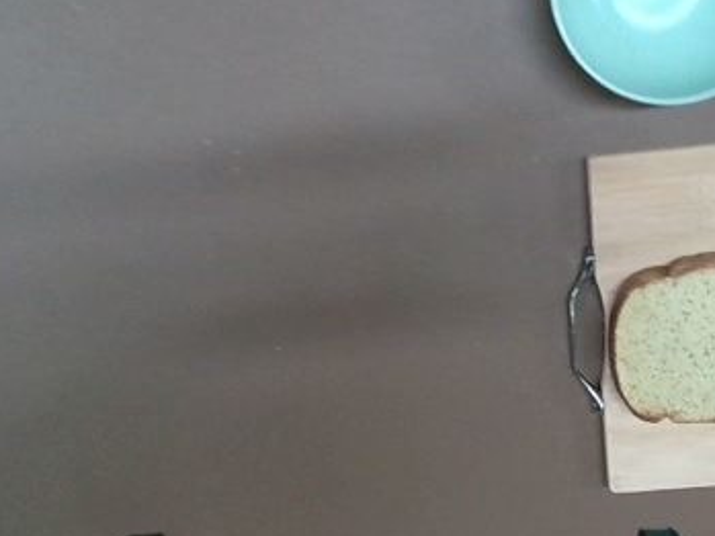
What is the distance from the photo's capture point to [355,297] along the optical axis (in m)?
0.538

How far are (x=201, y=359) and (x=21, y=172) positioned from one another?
0.559ft

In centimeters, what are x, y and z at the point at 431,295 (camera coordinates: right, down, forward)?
(5.0, 1.8, 52.9)

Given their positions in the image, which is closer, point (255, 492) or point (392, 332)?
point (392, 332)

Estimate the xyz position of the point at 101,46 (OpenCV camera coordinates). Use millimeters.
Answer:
(-160, -140, 518)

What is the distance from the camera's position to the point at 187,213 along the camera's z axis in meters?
0.540

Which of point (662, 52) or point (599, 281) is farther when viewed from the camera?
point (599, 281)

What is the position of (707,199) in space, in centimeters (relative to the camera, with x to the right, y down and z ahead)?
(21.9, -4.3, 47.3)

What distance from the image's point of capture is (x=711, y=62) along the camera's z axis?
428 millimetres

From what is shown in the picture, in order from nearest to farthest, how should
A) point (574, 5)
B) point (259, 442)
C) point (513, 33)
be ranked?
point (574, 5)
point (513, 33)
point (259, 442)

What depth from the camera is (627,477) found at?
1.750ft

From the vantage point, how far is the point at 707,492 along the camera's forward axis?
21.06 inches

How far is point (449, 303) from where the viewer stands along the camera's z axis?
529mm

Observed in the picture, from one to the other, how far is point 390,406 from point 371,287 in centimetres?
8.7

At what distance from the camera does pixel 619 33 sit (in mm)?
450

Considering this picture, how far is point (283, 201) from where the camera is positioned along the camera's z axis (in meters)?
0.527

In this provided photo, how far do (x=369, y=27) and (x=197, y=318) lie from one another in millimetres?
227

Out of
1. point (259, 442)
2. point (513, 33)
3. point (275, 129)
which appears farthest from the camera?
point (259, 442)

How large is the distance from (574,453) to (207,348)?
26.6 cm

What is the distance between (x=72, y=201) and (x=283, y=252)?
144 mm

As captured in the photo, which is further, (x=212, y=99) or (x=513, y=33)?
(x=212, y=99)

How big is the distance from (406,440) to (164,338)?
0.182 metres

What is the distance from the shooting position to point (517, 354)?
53.2cm
